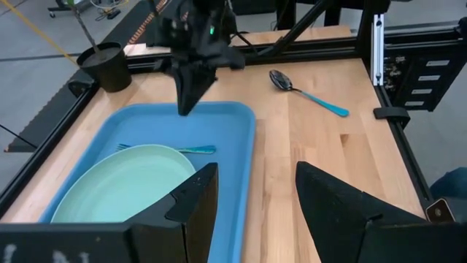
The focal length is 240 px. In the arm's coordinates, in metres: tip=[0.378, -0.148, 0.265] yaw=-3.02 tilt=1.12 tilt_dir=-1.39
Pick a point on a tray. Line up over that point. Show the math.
Tray: at (217, 125)
Spot straight below the gripper: below the image
Gap right in the image ≈ -0.080 m
Gap up in the image ≈ 0.303 m
Image right, in the arm's axes = (cos(yaw), sin(yaw)) = (cos(-3.02), sin(-3.02)) = (-0.993, -0.121)
Image up, in the arm's axes = (-sin(yaw), cos(yaw)) = (0.121, -0.993)
Move = gap right × image right + gap up × image up = -0.080 × (-0.993, -0.121) + 0.303 × (0.121, -0.993) = (0.116, -0.291) m
New position = tip + move = (0.378, -0.148) + (0.116, -0.291) = (0.494, -0.439) m
Distance to move = √(0.116² + (-0.291)²) = 0.313 m
Lined up already (within 0.02 m)? 0.313 ≥ 0.02, so no
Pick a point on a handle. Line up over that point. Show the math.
Handle: at (341, 112)
Spot straight below the gripper: below the image
Gap right in the image ≈ 0.175 m
Gap up in the image ≈ 0.300 m
Image right, in the arm's axes = (cos(yaw), sin(yaw)) = (cos(-3.02), sin(-3.02)) = (-0.993, -0.121)
Image up, in the arm's axes = (-sin(yaw), cos(yaw)) = (0.121, -0.993)
Move = gap right × image right + gap up × image up = 0.175 × (-0.993, -0.121) + 0.300 × (0.121, -0.993) = (-0.137, -0.319) m
New position = tip + move = (0.378, -0.148) + (-0.137, -0.319) = (0.241, -0.467) m
Distance to move = √((-0.137)² + (-0.319)²) = 0.347 m
Lined up already (within 0.02 m)? 0.347 ≥ 0.02, so no
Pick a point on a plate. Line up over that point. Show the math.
Plate: at (135, 176)
Spot straight below the gripper: below the image
Gap right in the image ≈ -0.234 m
Gap up in the image ≈ 0.190 m
Image right, in the arm's axes = (cos(yaw), sin(yaw)) = (cos(-3.02), sin(-3.02)) = (-0.993, -0.121)
Image up, in the arm's axes = (-sin(yaw), cos(yaw)) = (0.121, -0.993)
Move = gap right × image right + gap up × image up = -0.234 × (-0.993, -0.121) + 0.190 × (0.121, -0.993) = (0.255, -0.160) m
New position = tip + move = (0.378, -0.148) + (0.255, -0.160) = (0.633, -0.308) m
Distance to move = √(0.255² + (-0.160)²) = 0.301 m
Lined up already (within 0.02 m)? 0.301 ≥ 0.02, so no
